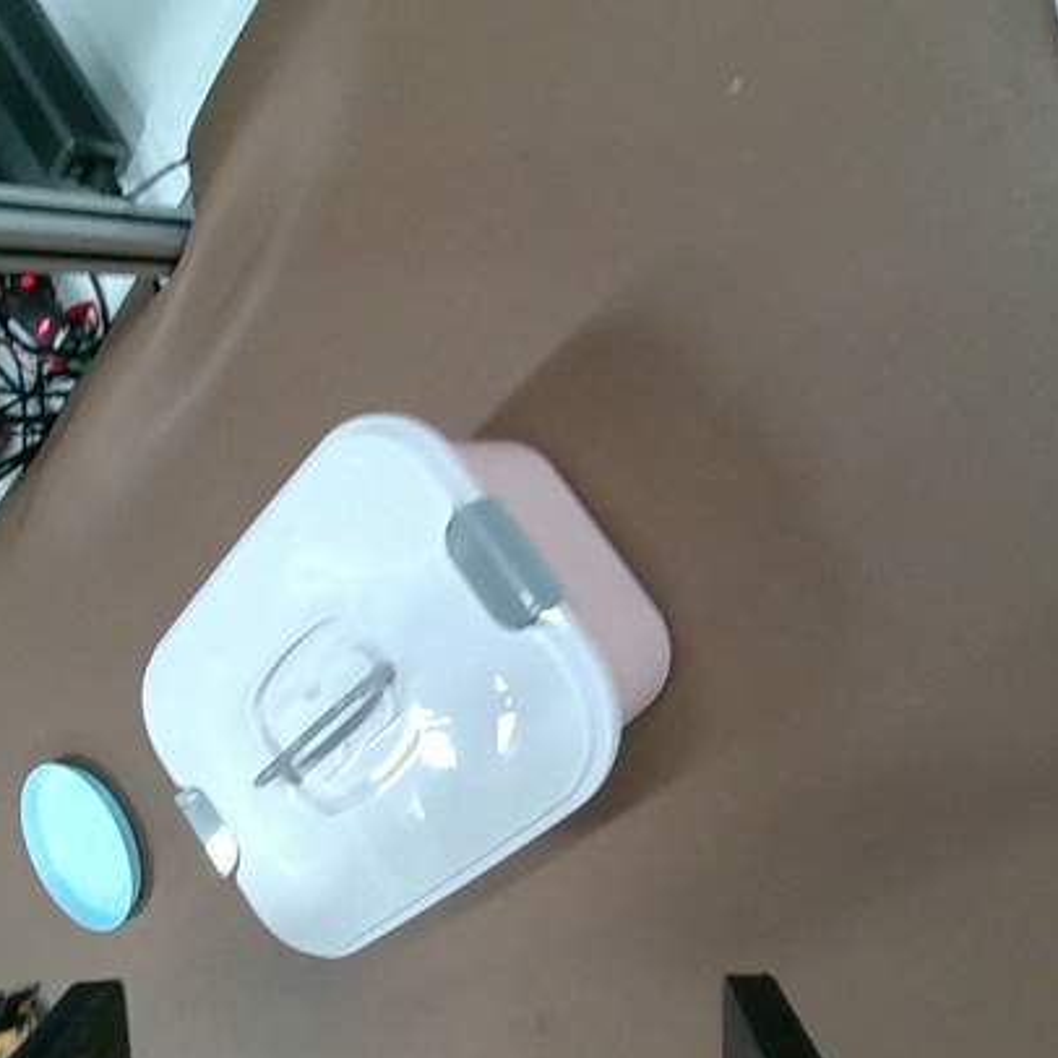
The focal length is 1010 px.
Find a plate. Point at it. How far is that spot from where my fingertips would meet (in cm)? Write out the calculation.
Where the fingertips would meet: pixel (427, 996), depth ≈ 16.4 cm
Plate: pixel (79, 835), depth ≈ 101.6 cm
Ahead = object depth − fingertip depth = 101.6 − 16.4 = 85.2 cm
Right of the fingertips ≈ -40.8 cm
Down from the fingertips ≈ 14.8 cm
Total distance = √(ahead² + right² + down²) = √(85.2² + (-40.8)² + 14.8²) = 95.6 cm
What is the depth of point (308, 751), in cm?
59.8
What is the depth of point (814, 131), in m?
0.51
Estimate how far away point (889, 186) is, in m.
0.50
